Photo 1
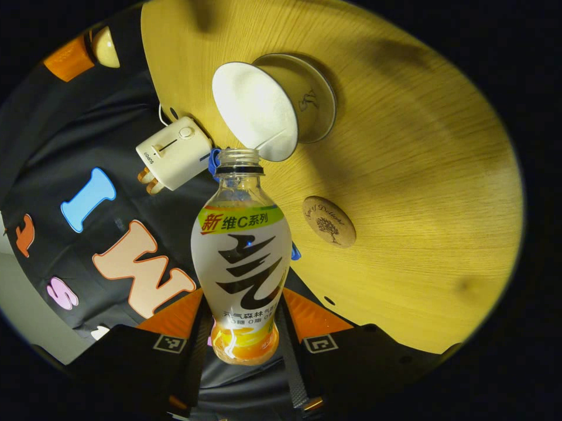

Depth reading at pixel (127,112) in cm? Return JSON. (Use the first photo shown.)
{"answer_cm": 50.0}
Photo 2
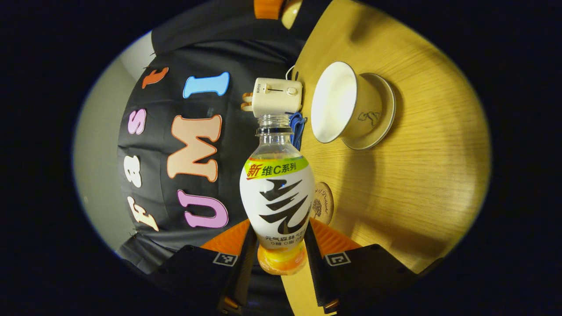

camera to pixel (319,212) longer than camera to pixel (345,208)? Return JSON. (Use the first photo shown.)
{"answer": true}
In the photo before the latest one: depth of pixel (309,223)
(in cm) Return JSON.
{"answer_cm": 31.6}
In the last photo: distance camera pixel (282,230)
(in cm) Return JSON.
{"answer_cm": 9.4}
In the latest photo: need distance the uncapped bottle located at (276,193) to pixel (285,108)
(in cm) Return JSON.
{"answer_cm": 37.5}
